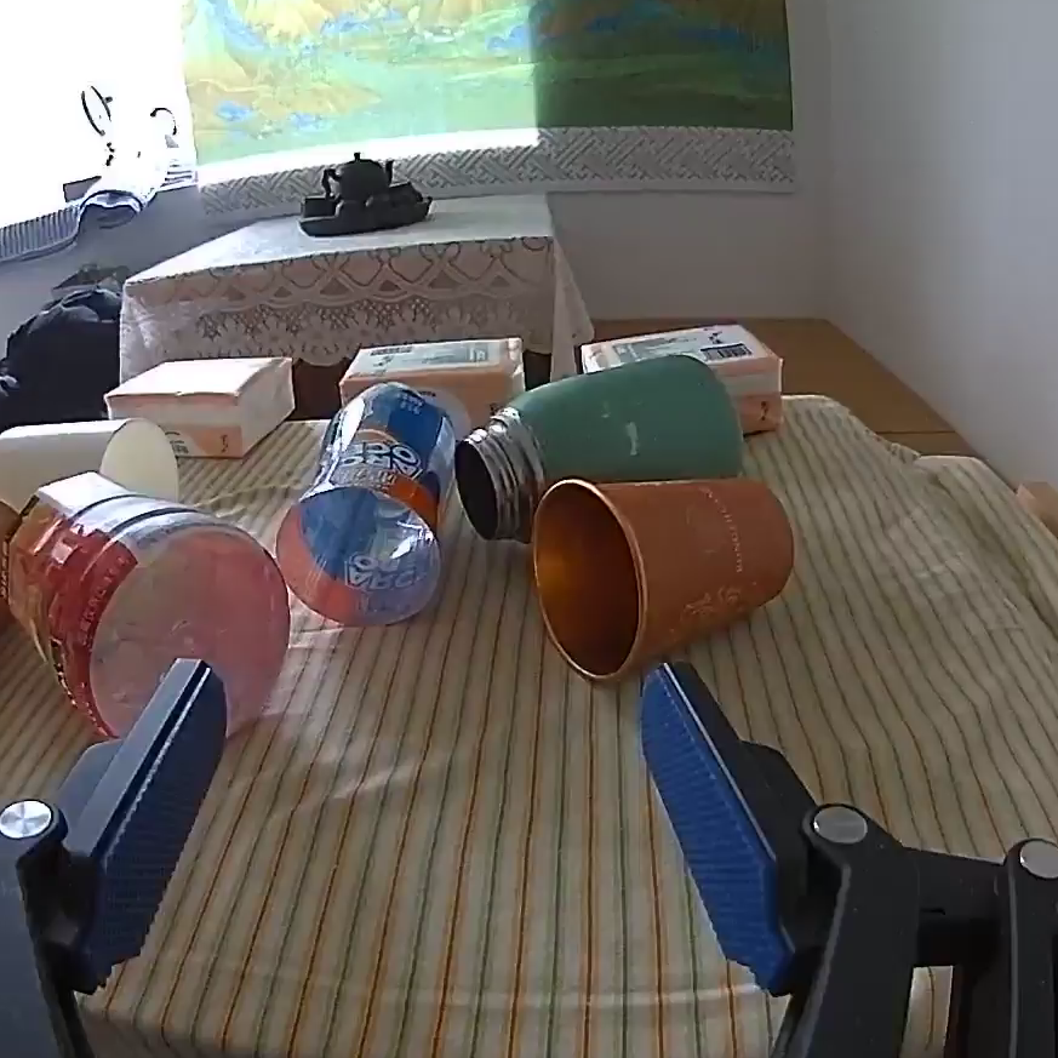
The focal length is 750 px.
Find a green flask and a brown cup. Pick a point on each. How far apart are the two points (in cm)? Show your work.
Green flask: at (645, 419), depth: about 30.6 cm
Brown cup: at (639, 567), depth: about 22.4 cm
Gap in the image plane: about 5.8 cm
Depth gap = 30.6 - 22.4 = 8.2 cm
Straight-line distance = sqrt(gap in the image plane^2 + depth gap^2) = sqrt(5.8^2 + 8.2^2) = 10.0 cm
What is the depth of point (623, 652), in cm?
26.0
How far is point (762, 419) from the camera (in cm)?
40.7
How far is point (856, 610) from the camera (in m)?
0.269
